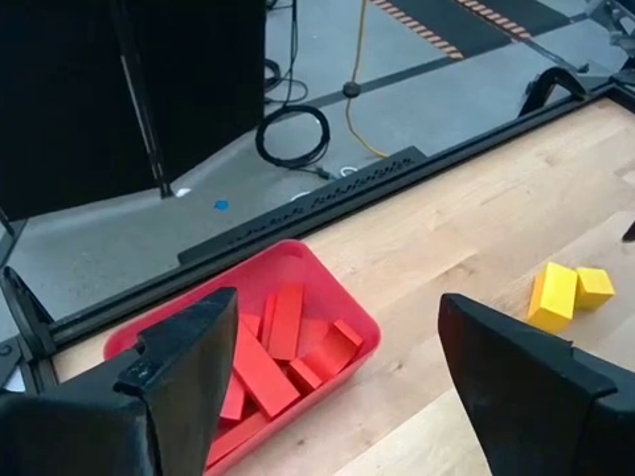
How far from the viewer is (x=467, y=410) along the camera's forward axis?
3.69 inches

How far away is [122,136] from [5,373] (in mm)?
1183

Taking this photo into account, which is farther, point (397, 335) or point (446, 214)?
point (446, 214)

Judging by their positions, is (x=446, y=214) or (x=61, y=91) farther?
(x=61, y=91)

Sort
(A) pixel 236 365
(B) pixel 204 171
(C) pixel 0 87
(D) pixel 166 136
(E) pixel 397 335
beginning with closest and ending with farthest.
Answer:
(A) pixel 236 365 → (E) pixel 397 335 → (C) pixel 0 87 → (D) pixel 166 136 → (B) pixel 204 171

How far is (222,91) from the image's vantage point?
60.26 inches

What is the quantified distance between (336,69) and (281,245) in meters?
2.004

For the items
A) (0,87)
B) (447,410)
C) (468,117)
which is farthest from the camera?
(468,117)

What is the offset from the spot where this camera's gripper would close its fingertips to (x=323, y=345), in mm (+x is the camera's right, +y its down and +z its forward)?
(-2, 69, 246)

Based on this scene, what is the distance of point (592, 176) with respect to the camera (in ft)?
1.898

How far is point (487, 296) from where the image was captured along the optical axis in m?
0.447

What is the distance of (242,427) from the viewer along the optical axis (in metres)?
0.324

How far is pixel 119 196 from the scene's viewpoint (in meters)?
1.547

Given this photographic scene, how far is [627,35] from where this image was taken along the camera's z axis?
66.91 inches

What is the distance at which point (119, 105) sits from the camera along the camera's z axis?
4.172 ft

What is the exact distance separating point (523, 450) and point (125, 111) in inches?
56.49

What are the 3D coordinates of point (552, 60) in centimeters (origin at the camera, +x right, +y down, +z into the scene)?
(128.7, -97.6, 238.5)

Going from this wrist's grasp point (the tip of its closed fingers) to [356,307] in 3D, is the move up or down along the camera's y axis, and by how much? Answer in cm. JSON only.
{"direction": "down", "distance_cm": 3.6}

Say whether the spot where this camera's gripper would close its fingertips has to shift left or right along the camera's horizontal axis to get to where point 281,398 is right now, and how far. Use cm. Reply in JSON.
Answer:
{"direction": "left", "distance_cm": 3.4}

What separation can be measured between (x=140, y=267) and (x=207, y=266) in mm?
1090

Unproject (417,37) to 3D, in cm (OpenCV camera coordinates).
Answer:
(55.8, -112.5, 242.7)

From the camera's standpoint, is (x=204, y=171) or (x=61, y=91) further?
(x=204, y=171)

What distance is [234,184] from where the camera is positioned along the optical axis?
165.6cm

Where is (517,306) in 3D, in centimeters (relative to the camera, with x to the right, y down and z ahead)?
(20.5, 7.0, 44.4)

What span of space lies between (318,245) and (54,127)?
115.9 centimetres

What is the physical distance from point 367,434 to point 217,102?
141.1cm

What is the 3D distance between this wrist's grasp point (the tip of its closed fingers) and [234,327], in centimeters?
2.8
